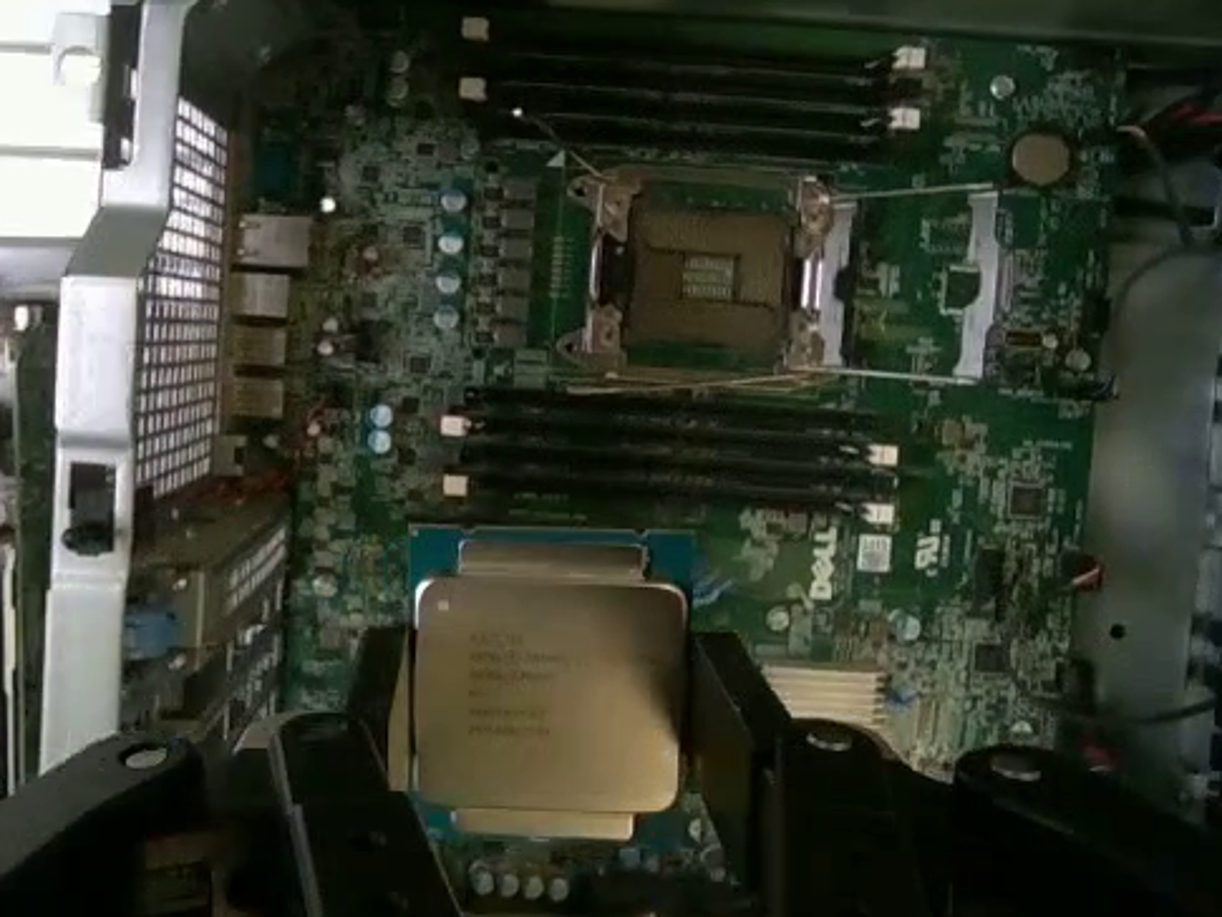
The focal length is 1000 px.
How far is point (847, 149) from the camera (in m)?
0.35
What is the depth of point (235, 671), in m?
0.31
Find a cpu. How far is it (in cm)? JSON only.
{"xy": [550, 709], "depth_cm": 13.8}
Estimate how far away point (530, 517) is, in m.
0.36
